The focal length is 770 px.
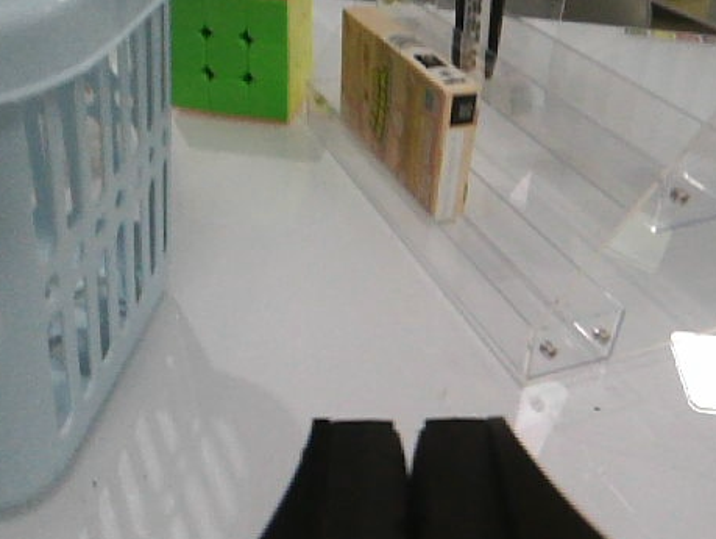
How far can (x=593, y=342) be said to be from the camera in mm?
387

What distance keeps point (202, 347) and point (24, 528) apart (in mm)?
112

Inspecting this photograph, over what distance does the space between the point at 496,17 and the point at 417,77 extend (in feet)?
0.199

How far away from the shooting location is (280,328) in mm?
386

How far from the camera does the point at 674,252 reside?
18.29 inches

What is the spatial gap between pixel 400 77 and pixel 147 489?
28.4cm

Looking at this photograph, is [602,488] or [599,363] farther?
[599,363]

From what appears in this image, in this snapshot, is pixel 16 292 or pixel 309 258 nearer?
pixel 16 292

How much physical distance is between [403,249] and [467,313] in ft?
0.223

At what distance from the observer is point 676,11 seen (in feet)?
1.300

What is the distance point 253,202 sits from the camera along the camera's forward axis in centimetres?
48.7

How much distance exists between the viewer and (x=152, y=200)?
0.344 m

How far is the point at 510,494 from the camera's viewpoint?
8.9 centimetres

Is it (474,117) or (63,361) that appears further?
(474,117)

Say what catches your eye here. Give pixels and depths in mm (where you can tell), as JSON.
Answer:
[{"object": "tan box", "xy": [401, 108], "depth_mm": 478}, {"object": "colour cube", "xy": [239, 36], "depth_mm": 548}, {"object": "clear shelf", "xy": [556, 178]}]

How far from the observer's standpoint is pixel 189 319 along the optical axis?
1.275 feet

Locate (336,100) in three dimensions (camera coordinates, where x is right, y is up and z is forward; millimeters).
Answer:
(-17, 129, 590)

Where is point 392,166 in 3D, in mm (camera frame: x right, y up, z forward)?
(23, 69, 512)
